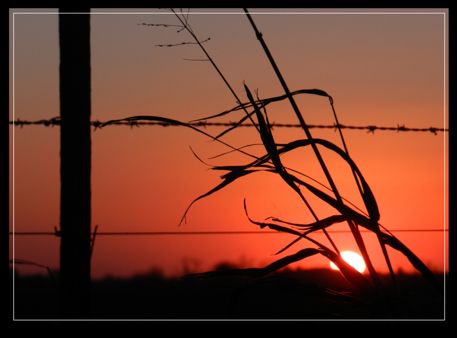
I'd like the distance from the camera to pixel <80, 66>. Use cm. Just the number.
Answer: 154.3
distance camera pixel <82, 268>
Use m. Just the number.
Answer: 1.541
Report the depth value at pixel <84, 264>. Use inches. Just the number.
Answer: 60.7
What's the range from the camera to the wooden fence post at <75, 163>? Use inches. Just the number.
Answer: 60.0
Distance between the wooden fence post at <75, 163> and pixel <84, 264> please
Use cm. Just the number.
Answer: 29.0
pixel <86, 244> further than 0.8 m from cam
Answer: yep
